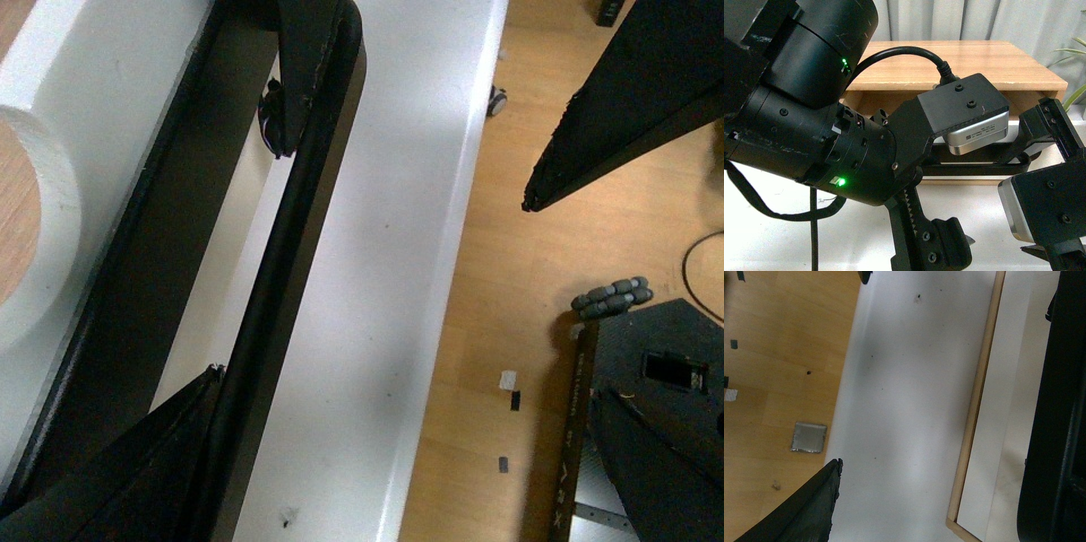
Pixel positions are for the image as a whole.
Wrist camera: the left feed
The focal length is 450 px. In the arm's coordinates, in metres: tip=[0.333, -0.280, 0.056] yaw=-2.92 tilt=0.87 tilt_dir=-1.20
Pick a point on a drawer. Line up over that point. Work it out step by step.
Drawer: at (46, 125)
Going straight down, the gripper lands at: (418, 408)
Offset right in the image ≈ -0.055 m
Offset up in the image ≈ 0.034 m
Image right, in the arm's axes = (cos(yaw), sin(yaw)) = (cos(-2.92), sin(-2.92)) = (-0.976, -0.220)
Image up, in the arm's axes = (-sin(yaw), cos(yaw)) = (0.220, -0.976)
Move = offset right * image right + offset up * image up = -0.055 * (-0.976, -0.220) + 0.034 * (0.220, -0.976) = (0.061, -0.021) m
Target = tip + move = (0.333, -0.280) + (0.061, -0.021) = (0.394, -0.301) m
Distance to move = sqrt(0.061^2 + (-0.021)^2) = 0.065 m
Lined up already (within 0.02 m)? 0.065 >= 0.02, so no
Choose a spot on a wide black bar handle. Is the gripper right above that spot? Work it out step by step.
Wide black bar handle: at (283, 306)
Going straight down, the gripper lands at: (418, 408)
Offset right in the image ≈ -0.023 m
Offset up in the image ≈ 0.012 m
Image right, in the arm's axes = (cos(yaw), sin(yaw)) = (cos(-2.92), sin(-2.92)) = (-0.976, -0.220)
Image up, in the arm's axes = (-sin(yaw), cos(yaw)) = (0.220, -0.976)
Move = offset right * image right + offset up * image up = -0.023 * (-0.976, -0.220) + 0.012 * (0.220, -0.976) = (0.025, -0.007) m
Target = tip + move = (0.333, -0.280) + (0.025, -0.007) = (0.358, -0.287) m
Distance to move = sqrt(0.025^2 + (-0.007)^2) = 0.026 m
Lined up (within 0.02 m)? 0.026 >= 0.02, so no
